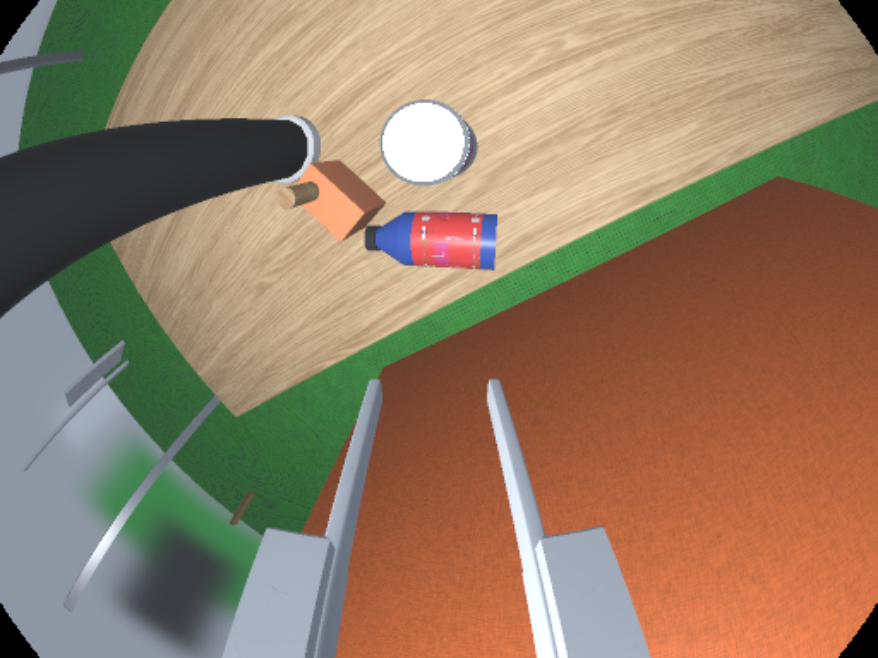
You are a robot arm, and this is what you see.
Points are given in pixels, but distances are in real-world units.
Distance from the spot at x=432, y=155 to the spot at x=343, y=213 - 5 in
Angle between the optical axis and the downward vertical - 32°
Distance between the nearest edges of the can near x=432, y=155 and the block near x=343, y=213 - 2 in
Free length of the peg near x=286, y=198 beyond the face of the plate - 2 in
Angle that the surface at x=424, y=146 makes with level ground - 0°
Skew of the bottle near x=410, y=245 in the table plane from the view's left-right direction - 0°
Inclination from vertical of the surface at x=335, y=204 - 90°
